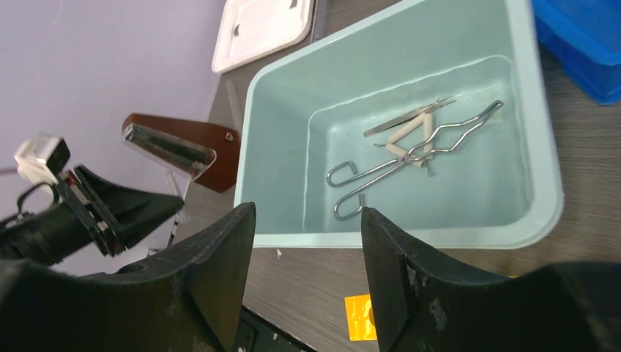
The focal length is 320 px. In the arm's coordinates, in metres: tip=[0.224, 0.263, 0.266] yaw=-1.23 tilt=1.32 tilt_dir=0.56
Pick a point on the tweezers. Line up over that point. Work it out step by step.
Tweezers: pixel (439, 104)
Spot straight below the gripper: (461, 258)
Gap right in the image ~ 0.005 m (measured in the arm's xy plane; from this camera angle, the point appears left of the landing spot)
Gap up in the image ~ 0.179 m
Image right, in the arm's axes = (cos(yaw), sin(yaw)) = (cos(-1.23), sin(-1.23)) = (0.334, -0.942)
Image up, in the arm's axes = (-sin(yaw), cos(yaw)) = (0.942, 0.334)
Move = gap right * image right + gap up * image up = 0.005 * (0.334, -0.942) + 0.179 * (0.942, 0.334) = (0.170, 0.055) m
New position = tip + move = (0.224, 0.263) + (0.170, 0.055) = (0.394, 0.318) m
Distance to move = sqrt(0.170**2 + 0.055**2) = 0.179 m
Lined up before moving (within 0.02 m)? 0.179 >= 0.02, so no
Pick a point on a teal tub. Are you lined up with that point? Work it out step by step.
Teal tub: pixel (436, 49)
Spot straight below the gripper: (461, 258)
Gap right in the image ~ 0.030 m (measured in the arm's xy plane; from this camera angle, the point appears left of the landing spot)
Gap up in the image ~ 0.195 m
Image right, in the arm's axes = (cos(yaw), sin(yaw)) = (cos(-1.23), sin(-1.23)) = (0.334, -0.942)
Image up, in the arm's axes = (-sin(yaw), cos(yaw)) = (0.942, 0.334)
Move = gap right * image right + gap up * image up = 0.030 * (0.334, -0.942) + 0.195 * (0.942, 0.334) = (0.194, 0.037) m
New position = tip + move = (0.224, 0.263) + (0.194, 0.037) = (0.418, 0.300) m
Distance to move = sqrt(0.194**2 + 0.037**2) = 0.197 m
Lined up (within 0.02 m)? 0.197 >= 0.02, so no
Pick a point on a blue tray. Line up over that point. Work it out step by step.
Blue tray: pixel (576, 23)
Spot straight below the gripper: (461, 258)
Gap right in the image ~ 0.134 m
Gap up in the image ~ 0.163 m
Image right, in the arm's axes = (cos(yaw), sin(yaw)) = (cos(-1.23), sin(-1.23)) = (0.334, -0.942)
Image up, in the arm's axes = (-sin(yaw), cos(yaw)) = (0.942, 0.334)
Move = gap right * image right + gap up * image up = 0.134 * (0.334, -0.942) + 0.163 * (0.942, 0.334) = (0.198, -0.072) m
New position = tip + move = (0.224, 0.263) + (0.198, -0.072) = (0.422, 0.191) m
Distance to move = sqrt(0.198**2 + (-0.072)**2) = 0.211 m
Lined up before moving (within 0.02 m)? 0.211 >= 0.02, so no
